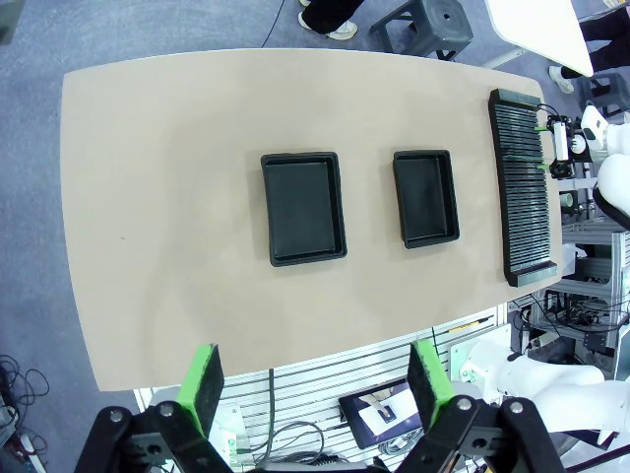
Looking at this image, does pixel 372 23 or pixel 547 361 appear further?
pixel 547 361

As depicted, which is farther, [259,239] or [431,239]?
[431,239]

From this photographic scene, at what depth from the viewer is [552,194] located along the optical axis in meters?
0.84

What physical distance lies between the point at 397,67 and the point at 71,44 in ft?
4.83

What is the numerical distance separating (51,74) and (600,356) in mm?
3465

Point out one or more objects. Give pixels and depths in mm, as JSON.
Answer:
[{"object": "rack", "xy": [522, 197], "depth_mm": 774}]

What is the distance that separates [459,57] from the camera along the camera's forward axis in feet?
5.84

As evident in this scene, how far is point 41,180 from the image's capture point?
46.59 inches

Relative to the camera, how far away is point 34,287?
3.905 ft

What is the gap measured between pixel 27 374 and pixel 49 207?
2.648 ft

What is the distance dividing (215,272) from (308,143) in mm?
286

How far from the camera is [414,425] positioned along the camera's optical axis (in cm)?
75.9

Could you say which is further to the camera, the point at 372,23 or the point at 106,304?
the point at 372,23

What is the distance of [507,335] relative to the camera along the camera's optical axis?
96.4 cm

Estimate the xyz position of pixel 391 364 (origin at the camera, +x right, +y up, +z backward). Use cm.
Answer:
(19.5, -31.8, -86.1)

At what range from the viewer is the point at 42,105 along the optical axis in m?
1.15

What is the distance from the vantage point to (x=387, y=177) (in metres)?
0.68

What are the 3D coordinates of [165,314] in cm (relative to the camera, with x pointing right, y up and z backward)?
(-26.1, -12.9, -57.1)
